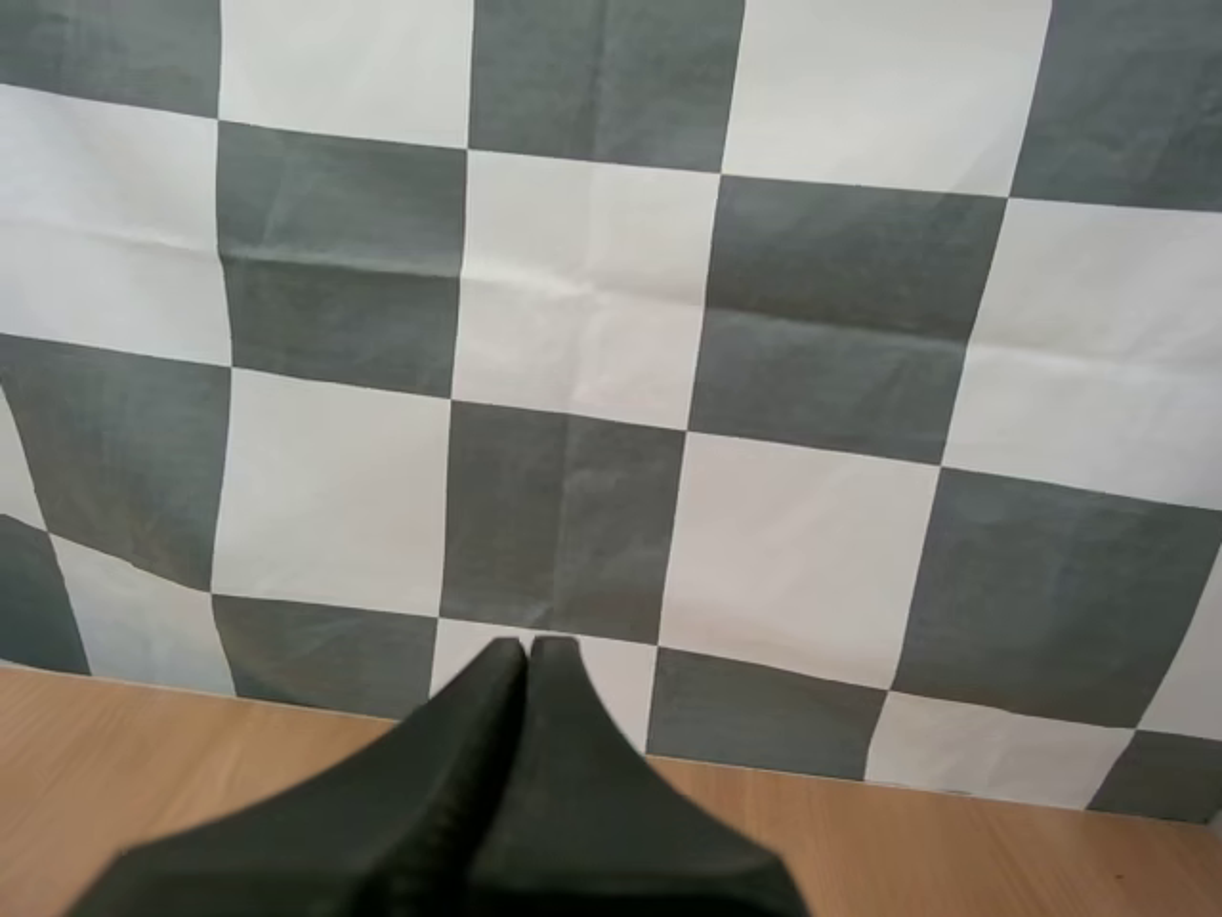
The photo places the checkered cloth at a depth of 44.6 centimetres.
